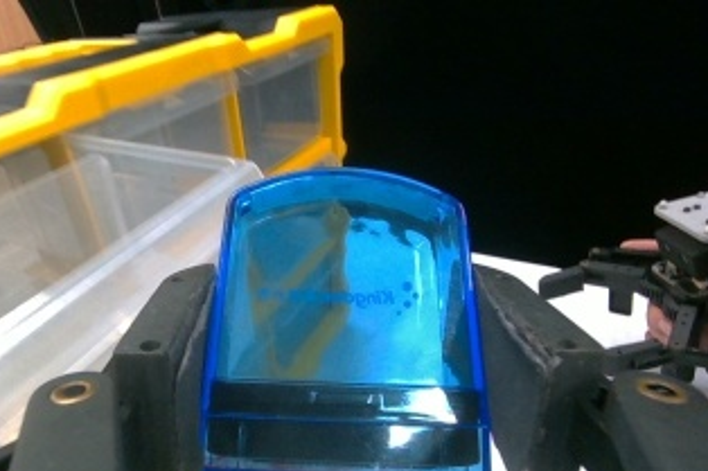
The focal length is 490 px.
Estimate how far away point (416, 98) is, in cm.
81.9
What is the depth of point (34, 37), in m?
1.731
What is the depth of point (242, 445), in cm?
7.9
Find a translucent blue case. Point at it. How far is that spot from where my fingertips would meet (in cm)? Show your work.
Where the fingertips would meet: pixel (330, 303), depth ≈ 11.4 cm
Translucent blue case: pixel (346, 400), depth ≈ 8.0 cm
Forward = object depth - fingertip depth = 8.0 - 11.4 = -3.4 cm
Right of the fingertips ≈ 0.0 cm
Down from the fingertips ≈ 1.4 cm
Distance = √(forward² + right² + down²) = √((-3.4)² + 0.0² + 1.4²) = 3.7 cm
